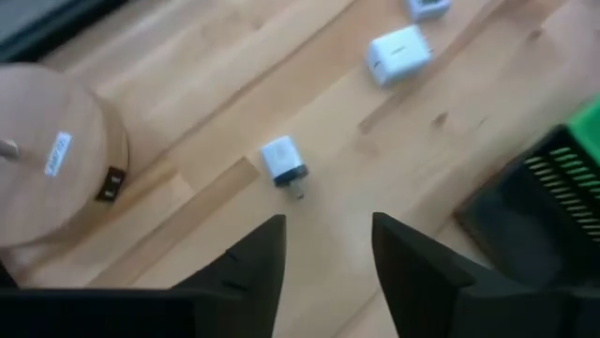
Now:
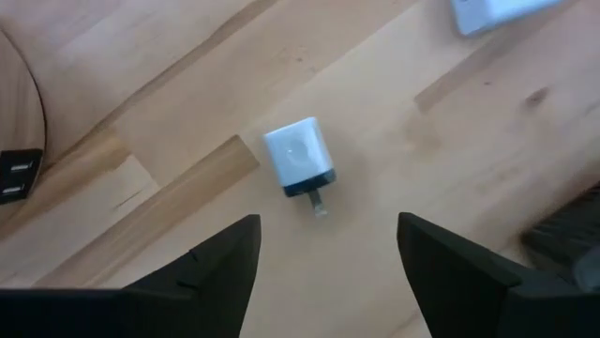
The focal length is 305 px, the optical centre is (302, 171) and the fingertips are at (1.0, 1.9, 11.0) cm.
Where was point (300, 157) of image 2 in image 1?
[282, 157]
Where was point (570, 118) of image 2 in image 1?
[467, 130]
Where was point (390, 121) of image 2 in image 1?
[344, 140]
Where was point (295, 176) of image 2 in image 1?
[280, 169]
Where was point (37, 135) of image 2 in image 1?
[124, 162]
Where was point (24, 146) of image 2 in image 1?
[119, 167]
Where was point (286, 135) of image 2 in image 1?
[273, 147]
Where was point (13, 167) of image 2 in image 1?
[112, 178]
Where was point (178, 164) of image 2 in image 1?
[207, 177]
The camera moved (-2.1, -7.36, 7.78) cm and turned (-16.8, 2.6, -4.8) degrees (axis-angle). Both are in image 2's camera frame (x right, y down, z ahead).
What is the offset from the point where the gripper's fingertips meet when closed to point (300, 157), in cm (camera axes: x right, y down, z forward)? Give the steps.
In image 1: (282, 157)
Lens distortion: small
Without the rotation = (282, 157) rotated by (16.8, -2.6, 4.8) degrees = (272, 61)
Disparity in y = 61 − 157 = -96 px
Pixels from centre = 61 − 171 = -110 px
Depth = (focal length × move down − pixels from centre × move ahead) ÷ disparity = (305 × (-7.36) − (-110) × 7.78) ÷ (-96) = (-2244.8 − (-855.8)) ÷ (-96) = -1389 ÷ (-96) = 14.5 cm
Right of the camera = (x − centre x) × depth ÷ focal length = (300 − 302) × 14.5 ÷ 305 = -0.1 cm
Down from the camera = (y − centre y) × depth ÷ focal length = (157 − 171) × 14.5 ÷ 305 = -0.7 cm
Offset = (right, down, depth) − fingertips = (-0.1, -0.7, 14.5) − (1.0, 1.9, 11.0) = (-1.1, -2.6, 3.5) cm
Between the fingers? no
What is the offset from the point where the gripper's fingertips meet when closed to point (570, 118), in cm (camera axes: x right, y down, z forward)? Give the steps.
In image 1: (467, 130)
Lens distortion: small
Without the rotation = (467, 130) rotated by (16.8, -2.6, 4.8) degrees = (469, 50)
Disparity in x = 469 − 570 = -101 px
Pixels from centre = 469 − 302 = 167 px
Depth = (focal length × move right − pixels from centre × move ahead) ÷ disparity = (305 × (-2.1) − 167 × 7.78) ÷ (-101) = (-640.5 − 1299.26) ÷ (-101) = -1939.76 ÷ (-101) = 19.2 cm
Right of the camera ≈ 17.1 cm
Down from the camera ≈ -3.4 cm
Offset = (right, down, depth) − fingertips = (17.1, -3.4, 19.2) − (1.0, 1.9, 11.0) = (16.1, -5.3, 8.2) cm
Between the fingers? no
